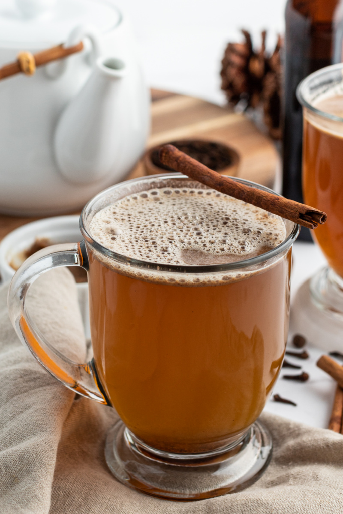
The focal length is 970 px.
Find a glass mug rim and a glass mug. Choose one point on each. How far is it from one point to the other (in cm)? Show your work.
Glass mug rim: pixel (173, 266), depth ≈ 34.6 cm
Glass mug: pixel (173, 356), depth ≈ 36.7 cm
Offset in the image plane ≈ 3.4 cm
Depth offset = 36.7 - 34.6 = 2.1 cm
Distance = √(offset in the image plane² + depth offset²) = √(3.4² + 2.1²) = 4.0 cm
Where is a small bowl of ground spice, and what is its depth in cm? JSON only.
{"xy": [198, 152], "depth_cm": 61.9}
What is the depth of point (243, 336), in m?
0.37
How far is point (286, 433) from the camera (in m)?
0.42
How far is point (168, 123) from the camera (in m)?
0.73
